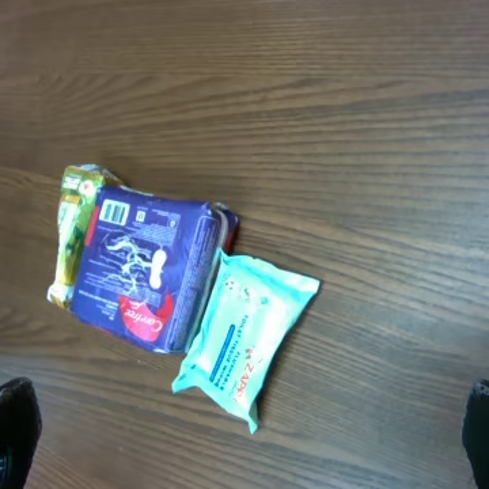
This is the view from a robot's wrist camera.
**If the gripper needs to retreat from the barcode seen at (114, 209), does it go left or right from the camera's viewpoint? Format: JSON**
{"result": "right"}

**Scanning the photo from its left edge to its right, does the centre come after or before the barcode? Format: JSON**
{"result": "after"}

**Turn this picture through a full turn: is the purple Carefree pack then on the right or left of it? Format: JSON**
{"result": "left"}

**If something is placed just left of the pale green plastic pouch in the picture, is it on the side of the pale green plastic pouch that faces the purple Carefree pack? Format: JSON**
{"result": "yes"}

